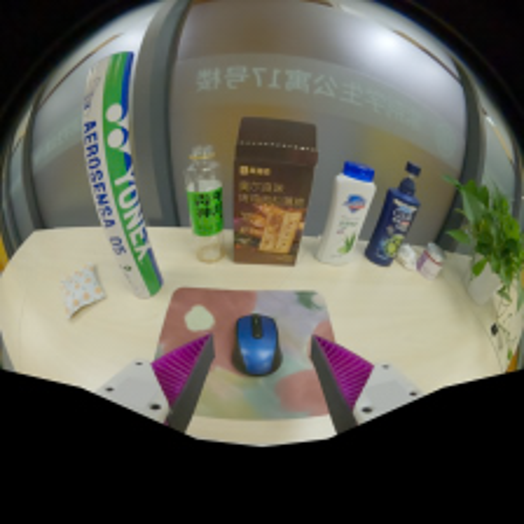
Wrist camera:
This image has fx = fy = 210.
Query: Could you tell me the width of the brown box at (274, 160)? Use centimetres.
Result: It's about 10.9 centimetres across.
